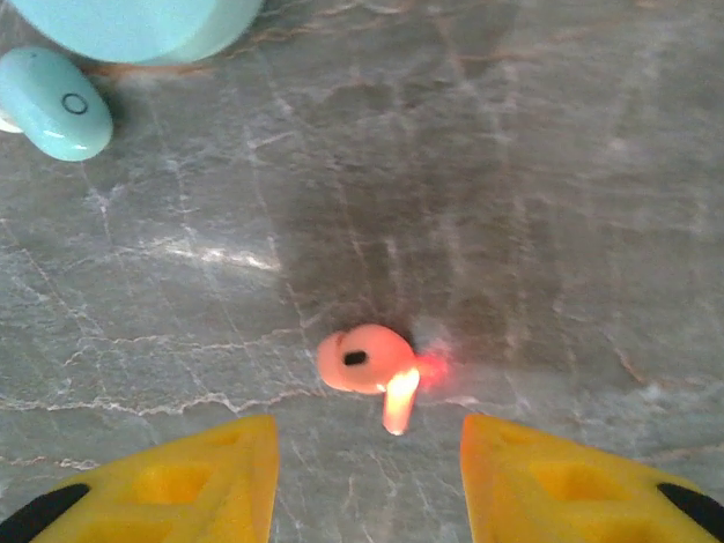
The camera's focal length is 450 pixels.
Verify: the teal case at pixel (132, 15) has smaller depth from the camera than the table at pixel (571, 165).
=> Yes
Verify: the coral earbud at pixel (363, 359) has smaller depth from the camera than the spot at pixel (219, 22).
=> No
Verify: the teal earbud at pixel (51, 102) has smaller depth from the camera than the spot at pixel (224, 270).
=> Yes
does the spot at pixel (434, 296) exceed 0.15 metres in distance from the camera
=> No
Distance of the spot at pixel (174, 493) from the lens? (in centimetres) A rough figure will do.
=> Roughly 7 centimetres
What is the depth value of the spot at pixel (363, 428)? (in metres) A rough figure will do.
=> Roughly 0.12 metres
